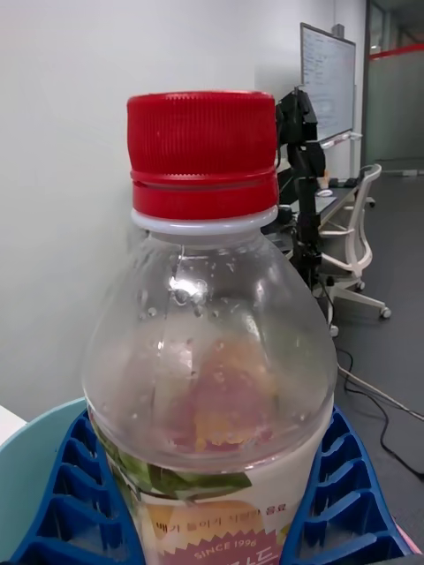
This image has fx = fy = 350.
From the camera's viewpoint, the closer of the point at (x=278, y=229) and the point at (x=301, y=244) is the point at (x=301, y=244).
Out of the point at (x=64, y=278) and the point at (x=171, y=42), closest to the camera is the point at (x=64, y=278).
The depth of the point at (x=346, y=267) is 1.98 meters.
Looking through the camera, the point at (x=399, y=355) is about 1.85 meters away.
The range from the camera to the point at (x=398, y=88) is 5.17 meters.
The direct distance between the point at (x=346, y=267) and the point at (x=399, y=355) works out to 0.55 meters.
